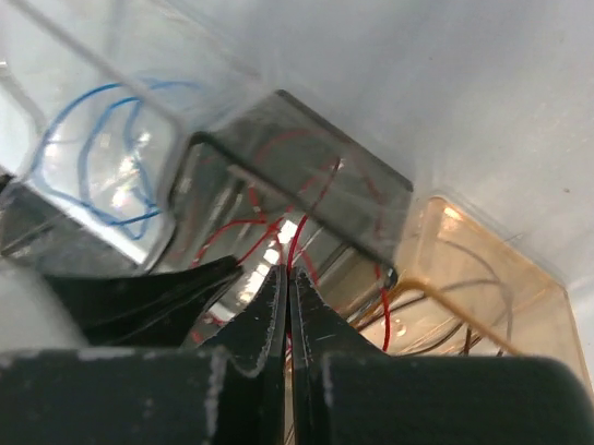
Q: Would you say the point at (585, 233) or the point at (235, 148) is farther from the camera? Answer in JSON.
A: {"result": "point at (235, 148)"}
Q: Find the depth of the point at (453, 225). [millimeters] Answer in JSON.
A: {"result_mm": 189}
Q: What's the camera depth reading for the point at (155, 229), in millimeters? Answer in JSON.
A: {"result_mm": 263}
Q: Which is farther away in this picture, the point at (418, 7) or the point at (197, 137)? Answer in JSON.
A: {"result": "point at (197, 137)"}
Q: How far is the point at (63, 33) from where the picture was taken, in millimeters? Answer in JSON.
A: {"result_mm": 211}
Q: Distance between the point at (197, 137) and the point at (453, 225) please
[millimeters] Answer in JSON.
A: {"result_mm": 130}
